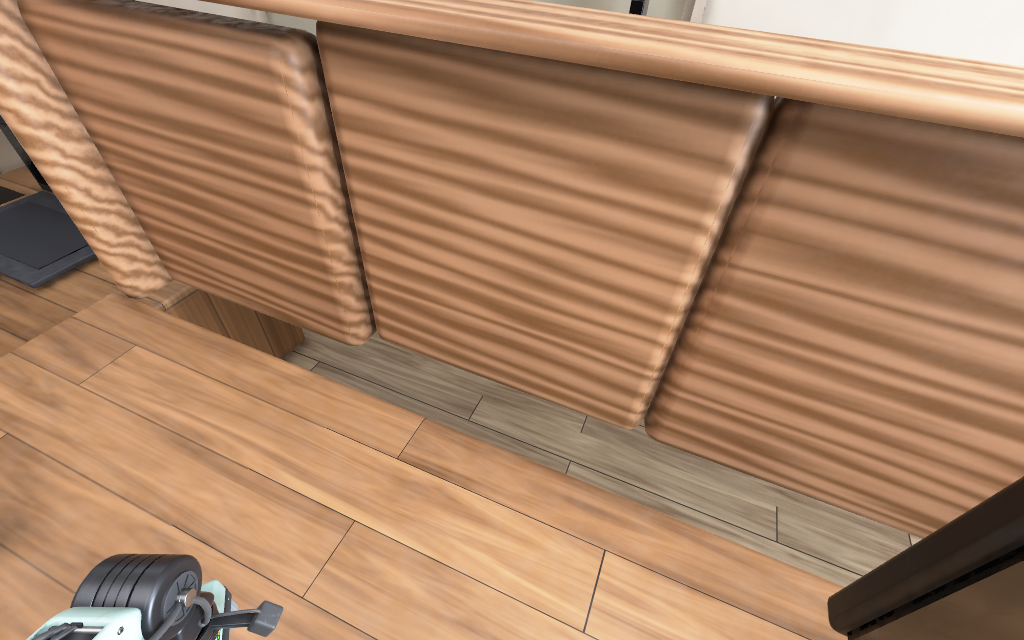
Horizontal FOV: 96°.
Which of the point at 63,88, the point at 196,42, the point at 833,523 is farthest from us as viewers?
the point at 833,523

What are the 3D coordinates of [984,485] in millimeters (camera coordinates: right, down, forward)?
(793, 278, 775)

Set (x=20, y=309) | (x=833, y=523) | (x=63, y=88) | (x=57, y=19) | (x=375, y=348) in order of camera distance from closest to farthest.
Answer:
(x=57, y=19) → (x=63, y=88) → (x=20, y=309) → (x=833, y=523) → (x=375, y=348)

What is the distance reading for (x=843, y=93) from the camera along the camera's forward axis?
44.8cm

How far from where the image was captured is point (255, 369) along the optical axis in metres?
1.110

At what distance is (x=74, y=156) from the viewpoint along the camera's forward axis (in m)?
1.057

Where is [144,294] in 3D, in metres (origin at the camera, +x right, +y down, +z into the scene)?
(-1.039, -0.072, 1.304)

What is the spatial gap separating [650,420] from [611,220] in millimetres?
495

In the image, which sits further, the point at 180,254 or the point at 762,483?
the point at 762,483

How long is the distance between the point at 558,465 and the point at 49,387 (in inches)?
58.54

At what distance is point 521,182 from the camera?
0.764 m

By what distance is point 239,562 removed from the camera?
798mm

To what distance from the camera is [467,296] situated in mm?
985

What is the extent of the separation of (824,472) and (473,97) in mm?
941

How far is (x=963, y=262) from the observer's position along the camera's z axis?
1.922 feet

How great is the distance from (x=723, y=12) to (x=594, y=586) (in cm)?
162.8

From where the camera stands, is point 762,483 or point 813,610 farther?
point 762,483

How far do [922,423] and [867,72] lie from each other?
0.596 m

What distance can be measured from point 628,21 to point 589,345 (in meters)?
0.554

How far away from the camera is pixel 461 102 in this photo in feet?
2.357

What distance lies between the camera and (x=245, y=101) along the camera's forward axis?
0.820 m

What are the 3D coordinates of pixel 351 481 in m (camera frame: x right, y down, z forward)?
(-0.318, 0.320, 0.916)

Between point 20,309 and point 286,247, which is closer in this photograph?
point 286,247
